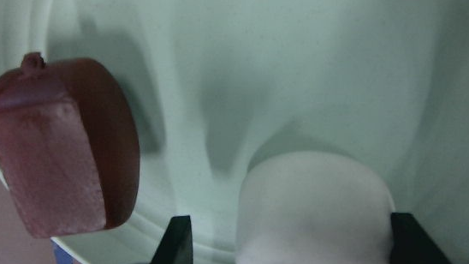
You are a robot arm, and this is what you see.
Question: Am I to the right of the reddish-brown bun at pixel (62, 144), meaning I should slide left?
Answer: yes

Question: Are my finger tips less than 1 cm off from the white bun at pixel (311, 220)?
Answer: no

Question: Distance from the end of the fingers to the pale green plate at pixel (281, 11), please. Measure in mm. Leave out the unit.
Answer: 88

